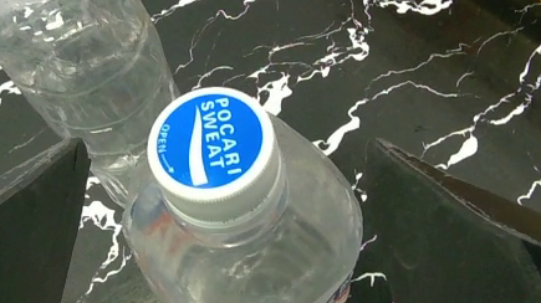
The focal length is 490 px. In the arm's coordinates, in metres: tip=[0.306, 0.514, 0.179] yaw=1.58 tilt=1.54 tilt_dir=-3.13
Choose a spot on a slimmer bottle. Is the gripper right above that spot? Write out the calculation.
Slimmer bottle: at (91, 63)
Where the gripper would land: (267, 296)
Gap right in the picture: about -0.051 m
Gap up in the picture: about 0.046 m
Picture right, in the arm's axes = (cos(yaw), sin(yaw)) = (cos(1.58), sin(1.58)) = (-0.009, 1.000)
Picture up, in the arm's axes = (-sin(yaw), cos(yaw)) = (-1.000, -0.009)
Move = gap right * picture right + gap up * picture up = -0.051 * (-0.009, 1.000) + 0.046 * (-1.000, -0.009) = (-0.046, -0.051) m
Target = tip + move = (0.306, 0.514) + (-0.046, -0.051) = (0.260, 0.463) m
Length of the move = sqrt((-0.046)^2 + (-0.051)^2) = 0.069 m
Lined up (within 0.02 m)? 0.069 >= 0.02, so no
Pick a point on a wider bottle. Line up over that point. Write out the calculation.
Wider bottle: at (253, 270)
Where the gripper would land: (267, 296)
Gap right in the picture: about 0.009 m, ignoring height (the point only appears left of the landing spot because of the viewpoint)
Gap up in the picture: about -0.037 m, ignoring height (the point only appears above the landing spot because of the viewpoint)
Picture right, in the arm's axes = (cos(yaw), sin(yaw)) = (cos(1.58), sin(1.58)) = (-0.009, 1.000)
Picture up, in the arm's axes = (-sin(yaw), cos(yaw)) = (-1.000, -0.009)
Move = gap right * picture right + gap up * picture up = 0.009 * (-0.009, 1.000) + (-0.037) * (-1.000, -0.009) = (0.037, 0.009) m
Target = tip + move = (0.306, 0.514) + (0.037, 0.009) = (0.343, 0.523) m
Length of the move = sqrt(0.037^2 + 0.009^2) = 0.038 m
Lined up already (within 0.02 m)? 0.038 >= 0.02, so no
